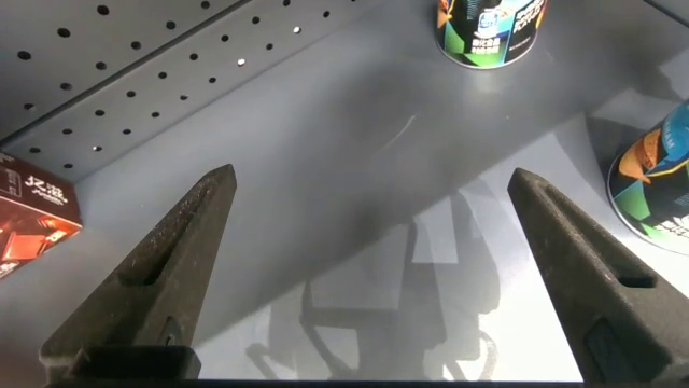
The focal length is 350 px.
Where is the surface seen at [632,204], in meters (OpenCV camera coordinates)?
(0.141, 0.003, 0.171)

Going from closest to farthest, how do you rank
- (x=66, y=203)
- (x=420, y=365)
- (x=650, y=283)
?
(x=650, y=283), (x=420, y=365), (x=66, y=203)

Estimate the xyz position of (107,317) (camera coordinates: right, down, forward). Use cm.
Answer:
(-4.8, 2.4, 7.1)

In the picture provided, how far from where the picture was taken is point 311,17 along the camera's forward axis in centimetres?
23.6

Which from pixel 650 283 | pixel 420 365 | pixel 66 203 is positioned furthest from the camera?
pixel 66 203

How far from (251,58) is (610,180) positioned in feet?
0.743

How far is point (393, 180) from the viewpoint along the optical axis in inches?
8.00

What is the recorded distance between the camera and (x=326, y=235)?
195mm

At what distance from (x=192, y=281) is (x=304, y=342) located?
0.319ft

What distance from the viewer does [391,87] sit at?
23.1 cm

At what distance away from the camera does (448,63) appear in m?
0.232

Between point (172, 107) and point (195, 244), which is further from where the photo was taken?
point (172, 107)

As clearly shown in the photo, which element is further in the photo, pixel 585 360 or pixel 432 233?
pixel 432 233

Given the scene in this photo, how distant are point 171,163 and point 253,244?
0.284 ft

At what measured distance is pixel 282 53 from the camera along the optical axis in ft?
0.807

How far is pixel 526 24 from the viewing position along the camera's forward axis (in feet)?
0.672

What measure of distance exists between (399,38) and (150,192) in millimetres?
198

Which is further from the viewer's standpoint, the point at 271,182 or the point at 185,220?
the point at 271,182

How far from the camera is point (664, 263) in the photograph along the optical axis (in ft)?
0.545

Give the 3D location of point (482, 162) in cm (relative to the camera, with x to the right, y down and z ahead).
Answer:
(7.9, -2.1, 20.0)

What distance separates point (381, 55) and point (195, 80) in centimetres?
12.6

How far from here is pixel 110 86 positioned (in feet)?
0.670

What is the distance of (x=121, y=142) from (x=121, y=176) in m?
0.022
